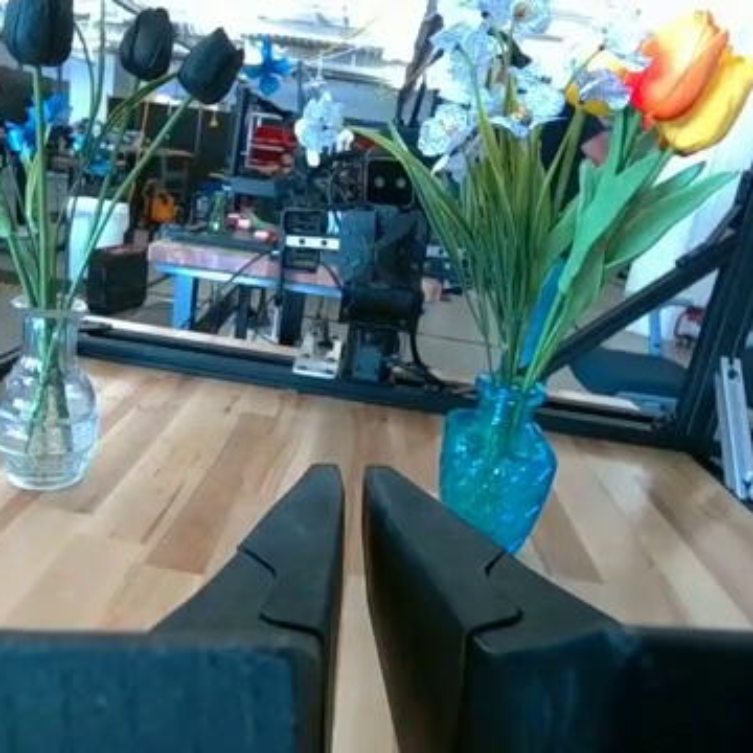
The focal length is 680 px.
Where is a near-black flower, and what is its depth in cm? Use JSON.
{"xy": [210, 70], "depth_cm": 45.6}
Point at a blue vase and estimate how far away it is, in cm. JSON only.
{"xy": [496, 452], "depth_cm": 41.3}
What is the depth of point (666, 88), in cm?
30.0
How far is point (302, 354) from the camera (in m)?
0.825
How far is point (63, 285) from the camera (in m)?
0.466
